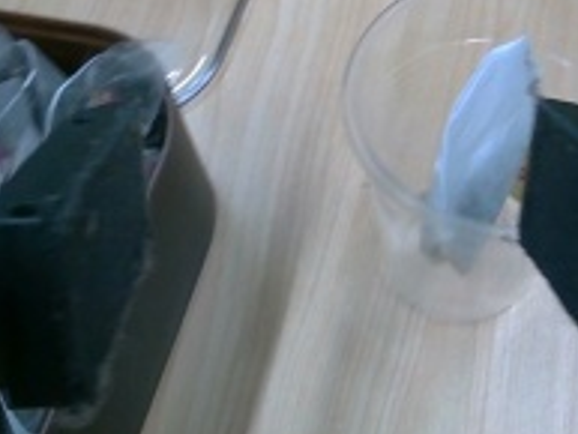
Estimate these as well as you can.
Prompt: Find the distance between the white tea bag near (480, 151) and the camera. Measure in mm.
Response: 153 millimeters.

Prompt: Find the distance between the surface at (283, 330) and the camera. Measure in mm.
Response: 219 millimeters.

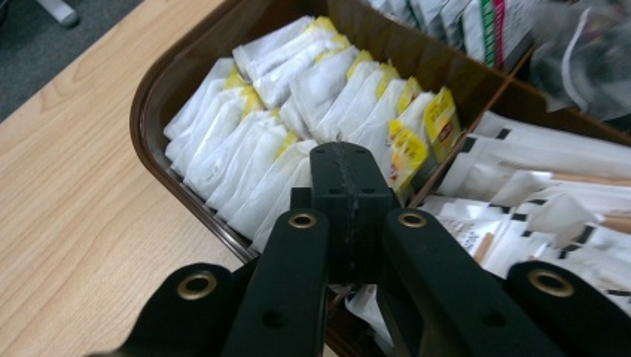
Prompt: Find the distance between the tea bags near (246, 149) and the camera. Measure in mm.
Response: 156 millimeters.

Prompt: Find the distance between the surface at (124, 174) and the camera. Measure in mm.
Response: 201 millimeters.

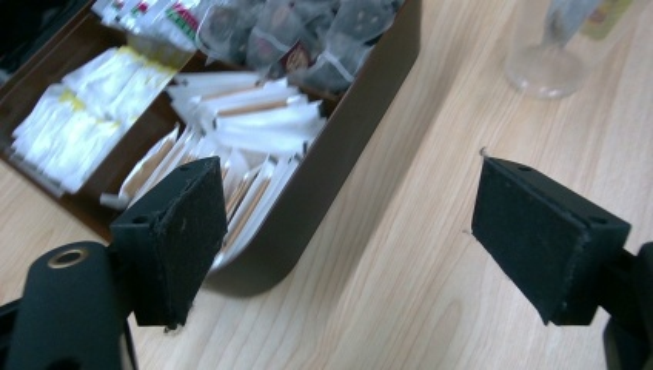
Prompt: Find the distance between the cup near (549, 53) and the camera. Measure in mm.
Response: 186 millimeters.

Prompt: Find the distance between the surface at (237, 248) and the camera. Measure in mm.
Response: 156 millimeters.

